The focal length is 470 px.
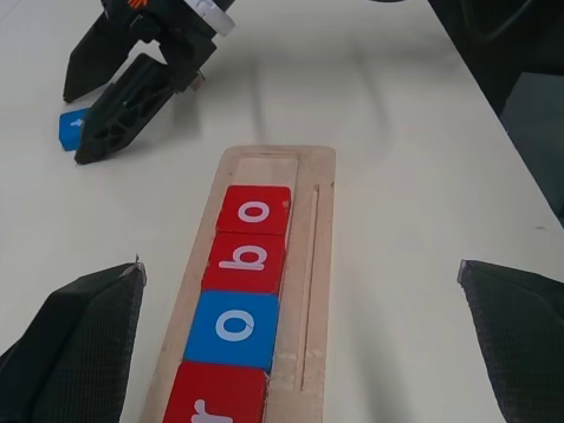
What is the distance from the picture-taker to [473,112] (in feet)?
0.95

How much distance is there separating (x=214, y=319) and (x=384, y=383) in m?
0.07

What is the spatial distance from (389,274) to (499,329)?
116 mm

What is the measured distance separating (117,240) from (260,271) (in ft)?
0.27

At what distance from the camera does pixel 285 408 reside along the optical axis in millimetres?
152

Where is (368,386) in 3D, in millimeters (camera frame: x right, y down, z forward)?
(31, 64, 167)

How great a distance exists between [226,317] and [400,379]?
0.07m

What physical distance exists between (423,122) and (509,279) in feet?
0.71

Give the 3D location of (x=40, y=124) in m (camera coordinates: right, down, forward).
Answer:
(-0.158, -0.057, 0.300)

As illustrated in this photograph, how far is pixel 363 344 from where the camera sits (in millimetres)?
180

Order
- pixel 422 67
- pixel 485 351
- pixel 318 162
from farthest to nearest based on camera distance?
pixel 422 67 > pixel 318 162 > pixel 485 351

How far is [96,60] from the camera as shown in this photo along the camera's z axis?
30.1 centimetres

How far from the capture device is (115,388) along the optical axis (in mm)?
81

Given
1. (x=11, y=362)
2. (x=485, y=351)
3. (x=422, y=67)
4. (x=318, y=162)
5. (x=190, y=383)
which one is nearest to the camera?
(x=11, y=362)

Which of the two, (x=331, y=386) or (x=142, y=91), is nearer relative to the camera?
(x=331, y=386)

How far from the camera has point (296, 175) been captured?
23.4cm

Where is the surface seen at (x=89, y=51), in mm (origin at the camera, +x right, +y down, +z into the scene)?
(-124, -103, 297)

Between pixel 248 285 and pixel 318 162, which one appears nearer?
pixel 248 285

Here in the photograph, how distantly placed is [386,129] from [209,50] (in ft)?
0.37

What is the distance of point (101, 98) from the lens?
0.876 feet

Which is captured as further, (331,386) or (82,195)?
(82,195)

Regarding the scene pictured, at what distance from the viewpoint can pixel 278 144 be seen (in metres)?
0.27

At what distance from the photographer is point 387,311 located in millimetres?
190
